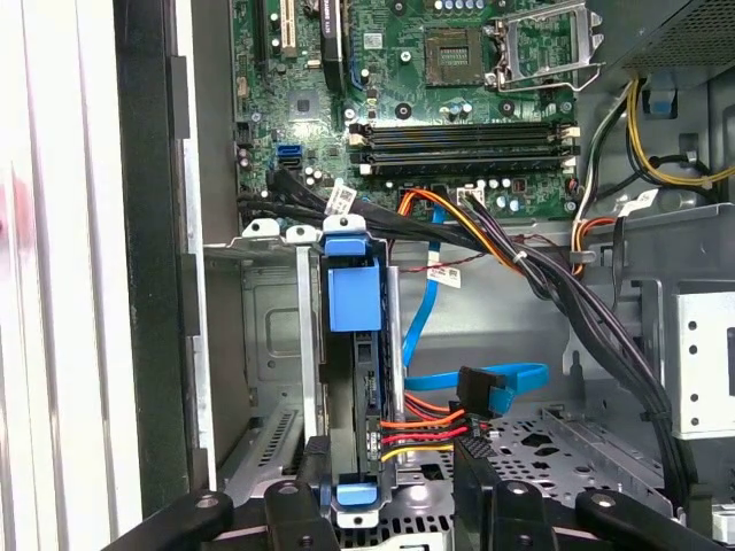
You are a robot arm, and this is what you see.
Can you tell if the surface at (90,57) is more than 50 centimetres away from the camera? No
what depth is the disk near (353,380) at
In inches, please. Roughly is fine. Around 8 inches.
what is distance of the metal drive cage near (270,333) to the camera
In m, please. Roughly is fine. 0.34 metres, roughly.
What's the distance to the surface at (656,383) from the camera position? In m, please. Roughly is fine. 0.22 metres.
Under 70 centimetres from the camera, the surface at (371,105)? Yes
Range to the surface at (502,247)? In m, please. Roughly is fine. Close to 0.27 metres.
